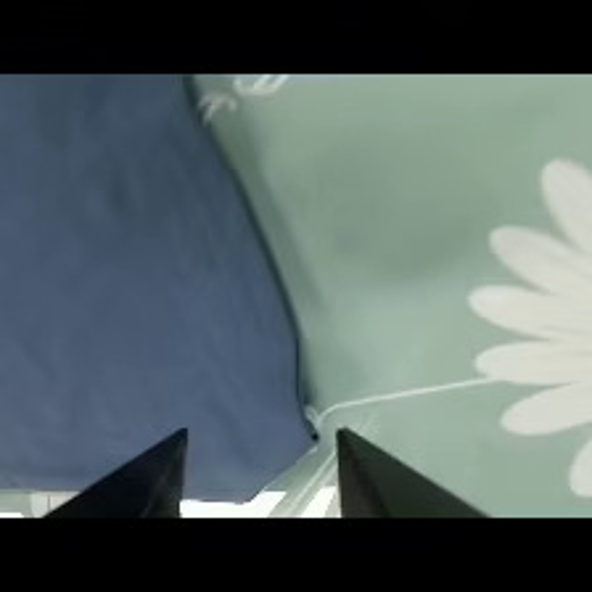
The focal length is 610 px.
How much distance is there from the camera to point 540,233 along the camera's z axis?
17.6 centimetres

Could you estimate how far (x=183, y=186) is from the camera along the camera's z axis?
232 mm

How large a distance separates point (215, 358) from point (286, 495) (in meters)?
0.073

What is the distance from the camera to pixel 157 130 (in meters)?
0.228

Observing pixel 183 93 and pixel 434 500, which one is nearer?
pixel 434 500

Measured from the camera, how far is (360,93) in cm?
18.8

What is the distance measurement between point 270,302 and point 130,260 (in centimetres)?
6.8

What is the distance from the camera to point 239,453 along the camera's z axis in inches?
11.01

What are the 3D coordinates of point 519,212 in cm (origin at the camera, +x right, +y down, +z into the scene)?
(7.6, -3.4, 17.7)

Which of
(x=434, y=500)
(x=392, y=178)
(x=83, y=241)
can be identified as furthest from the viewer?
(x=83, y=241)

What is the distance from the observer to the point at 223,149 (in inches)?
8.63

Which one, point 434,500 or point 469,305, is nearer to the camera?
point 434,500

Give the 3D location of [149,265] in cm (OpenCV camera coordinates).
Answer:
(-4.6, -2.7, 25.7)

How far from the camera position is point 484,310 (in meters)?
0.194

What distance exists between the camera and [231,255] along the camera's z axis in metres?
0.235

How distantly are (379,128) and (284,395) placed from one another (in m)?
0.113

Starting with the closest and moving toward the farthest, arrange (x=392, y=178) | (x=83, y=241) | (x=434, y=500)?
(x=434, y=500)
(x=392, y=178)
(x=83, y=241)

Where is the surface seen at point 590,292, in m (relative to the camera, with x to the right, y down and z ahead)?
(0.096, -0.011, 0.175)

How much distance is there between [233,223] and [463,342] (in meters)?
0.093

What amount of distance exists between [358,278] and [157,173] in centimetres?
8.9

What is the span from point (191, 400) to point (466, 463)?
123mm

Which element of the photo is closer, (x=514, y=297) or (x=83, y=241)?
(x=514, y=297)

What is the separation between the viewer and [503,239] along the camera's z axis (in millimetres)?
182
